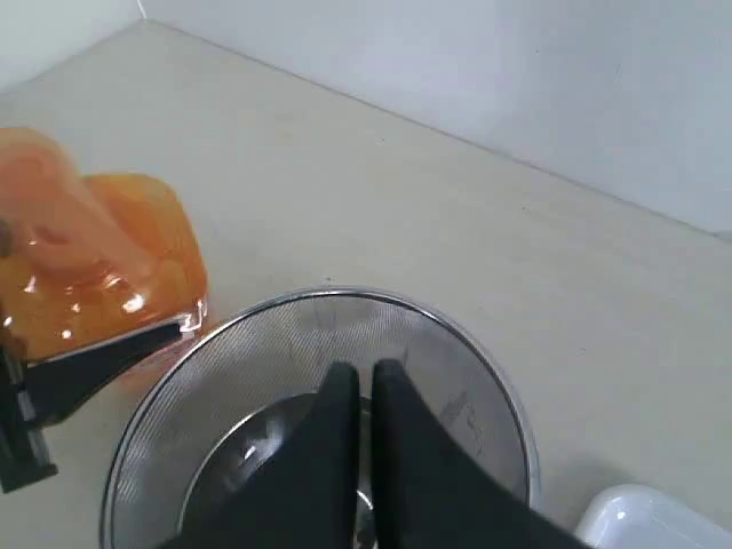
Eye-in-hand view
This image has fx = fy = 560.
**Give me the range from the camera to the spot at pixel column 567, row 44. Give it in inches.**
It's about 16.9 in away.

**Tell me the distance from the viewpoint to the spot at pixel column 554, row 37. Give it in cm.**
About 43.2 cm from the camera.

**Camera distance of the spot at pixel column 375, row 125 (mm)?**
That's 623 mm.

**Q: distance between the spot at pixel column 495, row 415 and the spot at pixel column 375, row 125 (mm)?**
Approximately 394 mm.

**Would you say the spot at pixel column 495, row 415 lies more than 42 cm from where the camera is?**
Nope.

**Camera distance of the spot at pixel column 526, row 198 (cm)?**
Roughly 53.7 cm from the viewpoint.

